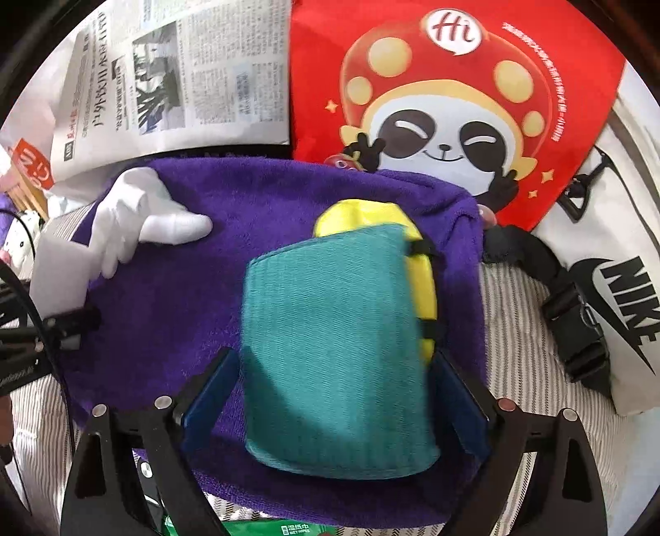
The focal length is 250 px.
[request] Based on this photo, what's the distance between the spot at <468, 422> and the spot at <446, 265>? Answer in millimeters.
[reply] Best guess: 111 mm.
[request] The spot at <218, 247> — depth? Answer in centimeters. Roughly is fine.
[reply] Roughly 17 cm.
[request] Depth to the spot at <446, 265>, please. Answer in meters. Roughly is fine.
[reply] Roughly 0.16 m.
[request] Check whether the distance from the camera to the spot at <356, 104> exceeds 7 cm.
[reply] Yes.
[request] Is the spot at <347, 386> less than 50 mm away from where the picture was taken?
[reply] No.
